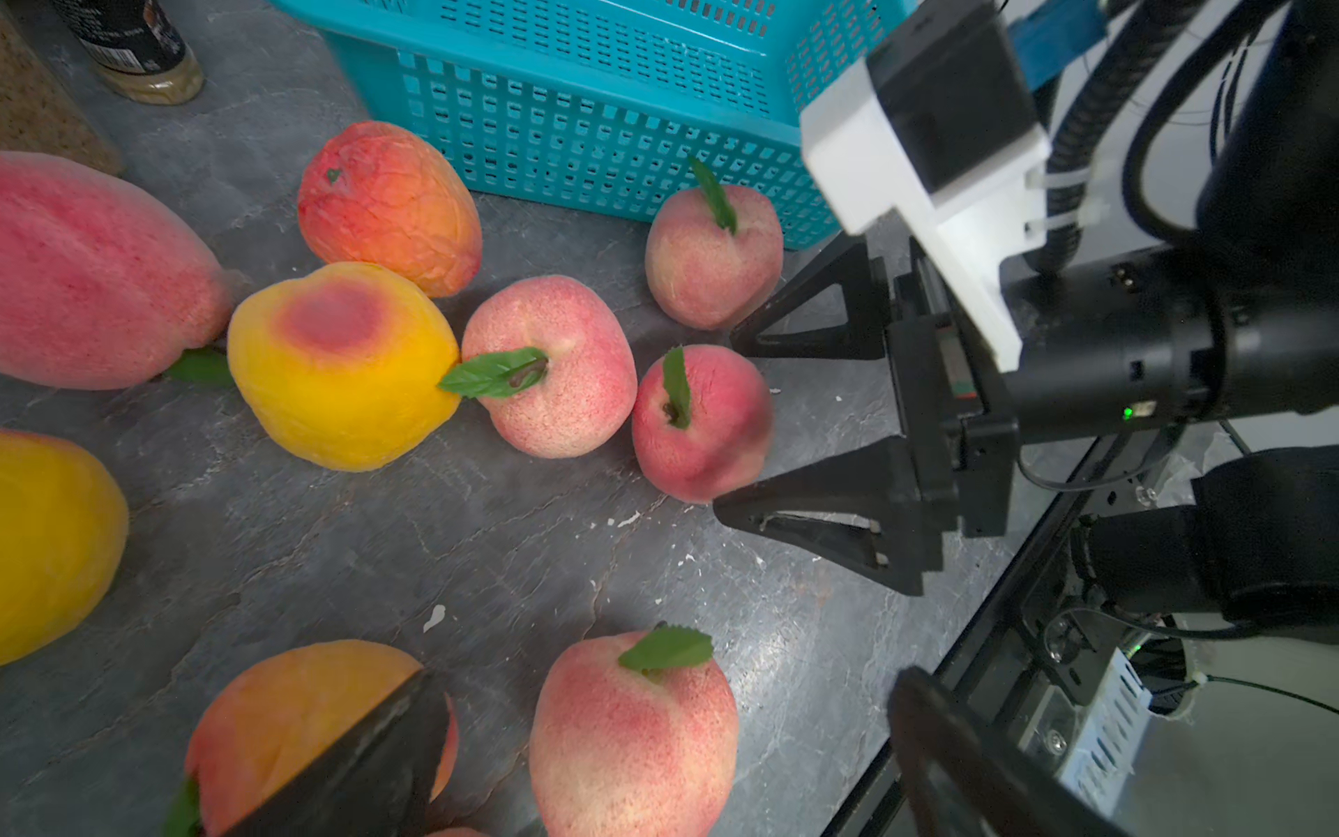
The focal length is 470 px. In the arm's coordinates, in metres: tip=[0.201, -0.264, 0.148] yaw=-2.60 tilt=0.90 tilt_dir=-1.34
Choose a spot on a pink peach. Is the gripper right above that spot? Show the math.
Pink peach: pixel (546, 312)
Spot straight below the gripper: (577, 657)
Offset right in the picture ~ -0.026 m
Offset up in the picture ~ 0.124 m
Picture right, in the arm's axes = (cos(yaw), sin(yaw)) = (cos(-2.60), sin(-2.60)) = (-0.857, -0.516)
Picture up, in the arm's axes = (-sin(yaw), cos(yaw)) = (0.516, -0.857)
Move = offset right * picture right + offset up * picture up = -0.026 * (-0.857, -0.516) + 0.124 * (0.516, -0.857) = (0.086, -0.093) m
Goal = tip + move = (0.201, -0.264) + (0.086, -0.093) = (0.287, -0.357) m
Distance to move = sqrt(0.086**2 + (-0.093)**2) = 0.127 m
Lined up (within 0.02 m)? 0.127 >= 0.02, so no
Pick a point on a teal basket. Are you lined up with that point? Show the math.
Teal basket: pixel (541, 117)
Spot straight below the gripper: (577, 657)
Offset right in the picture ~ -0.036 m
Offset up in the picture ~ 0.223 m
Picture right, in the arm's axes = (cos(yaw), sin(yaw)) = (cos(-2.60), sin(-2.60)) = (-0.857, -0.516)
Picture up, in the arm's axes = (-sin(yaw), cos(yaw)) = (0.516, -0.857)
Move = offset right * picture right + offset up * picture up = -0.036 * (-0.857, -0.516) + 0.223 * (0.516, -0.857) = (0.146, -0.173) m
Goal = tip + move = (0.201, -0.264) + (0.146, -0.173) = (0.347, -0.437) m
Distance to move = sqrt(0.146**2 + (-0.173)**2) = 0.226 m
Lined up (within 0.02 m)? 0.226 >= 0.02, so no
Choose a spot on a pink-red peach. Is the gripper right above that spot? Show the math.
Pink-red peach: pixel (713, 274)
Spot straight below the gripper: (577, 657)
Offset right in the picture ~ 0.058 m
Offset up in the picture ~ 0.170 m
Picture right, in the arm's axes = (cos(yaw), sin(yaw)) = (cos(-2.60), sin(-2.60)) = (-0.857, -0.516)
Picture up, in the arm's axes = (-sin(yaw), cos(yaw)) = (0.516, -0.857)
Move = offset right * picture right + offset up * picture up = 0.058 * (-0.857, -0.516) + 0.170 * (0.516, -0.857) = (0.038, -0.176) m
Goal = tip + move = (0.201, -0.264) + (0.038, -0.176) = (0.239, -0.440) m
Distance to move = sqrt(0.038**2 + (-0.176)**2) = 0.180 m
Lined up (within 0.02 m)? 0.180 >= 0.02, so no
